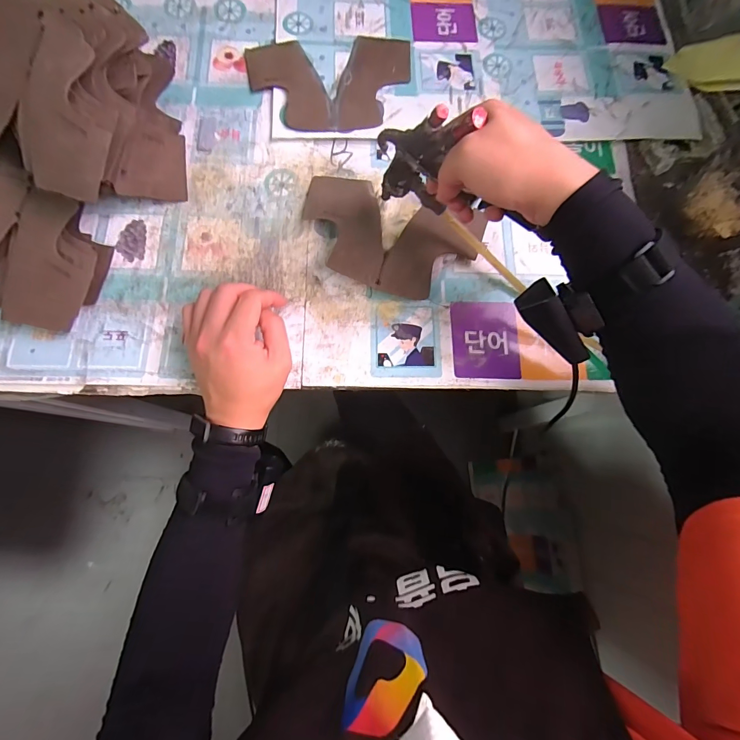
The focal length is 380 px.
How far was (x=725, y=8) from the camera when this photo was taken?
0.501 meters

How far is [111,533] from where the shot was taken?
40.89 inches

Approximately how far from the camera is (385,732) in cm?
23.6

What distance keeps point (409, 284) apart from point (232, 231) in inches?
8.17

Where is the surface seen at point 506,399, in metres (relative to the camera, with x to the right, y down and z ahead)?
(0.393, 0.086, 1.096)

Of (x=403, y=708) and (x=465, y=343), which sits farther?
(x=465, y=343)

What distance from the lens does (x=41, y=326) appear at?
0.382 m

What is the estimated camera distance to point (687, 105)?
48.3 centimetres

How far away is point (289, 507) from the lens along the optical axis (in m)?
0.612

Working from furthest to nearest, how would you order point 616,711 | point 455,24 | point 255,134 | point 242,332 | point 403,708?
point 455,24 → point 255,134 → point 242,332 → point 403,708 → point 616,711

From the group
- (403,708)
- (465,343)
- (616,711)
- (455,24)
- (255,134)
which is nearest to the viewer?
(616,711)

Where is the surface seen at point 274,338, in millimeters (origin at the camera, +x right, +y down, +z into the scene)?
(-87, -29, 350)

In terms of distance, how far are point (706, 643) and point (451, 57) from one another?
2.066 feet

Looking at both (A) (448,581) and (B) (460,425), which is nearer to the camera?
(A) (448,581)

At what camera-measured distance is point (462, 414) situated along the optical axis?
3.978 feet

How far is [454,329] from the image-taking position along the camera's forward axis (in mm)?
405

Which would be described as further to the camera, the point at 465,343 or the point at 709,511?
the point at 465,343

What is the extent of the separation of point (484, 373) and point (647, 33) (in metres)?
0.538

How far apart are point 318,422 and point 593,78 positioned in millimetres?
953

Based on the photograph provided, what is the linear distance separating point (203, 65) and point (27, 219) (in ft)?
0.933

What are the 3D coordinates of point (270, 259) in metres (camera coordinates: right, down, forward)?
(-0.110, -0.121, 0.419)

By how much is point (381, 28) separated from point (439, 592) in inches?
26.26

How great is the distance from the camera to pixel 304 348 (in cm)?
39.4
